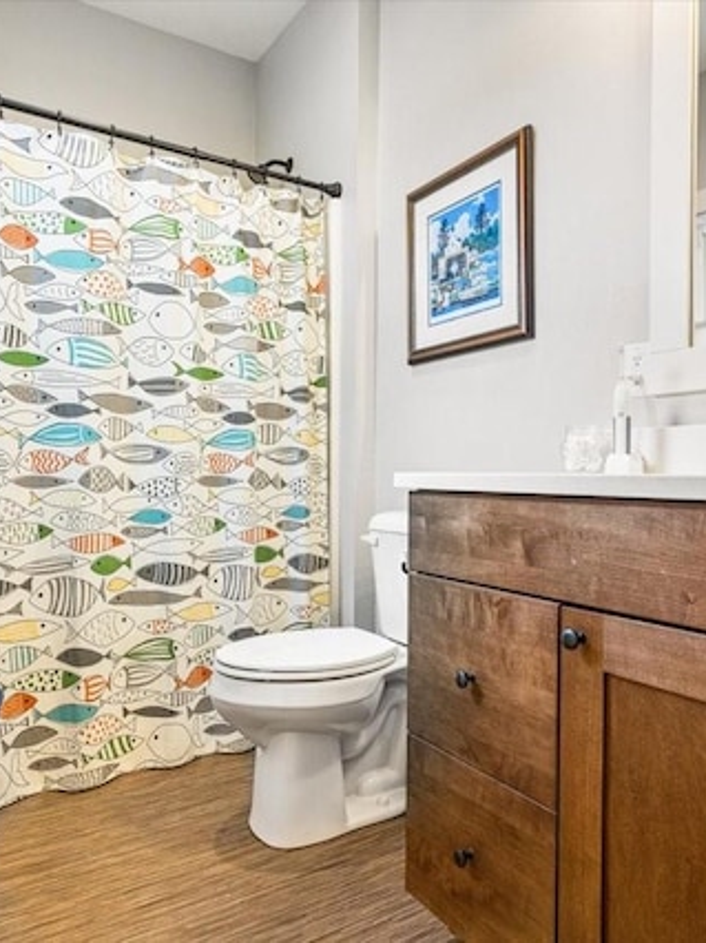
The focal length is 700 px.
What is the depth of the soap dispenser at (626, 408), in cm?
141.6
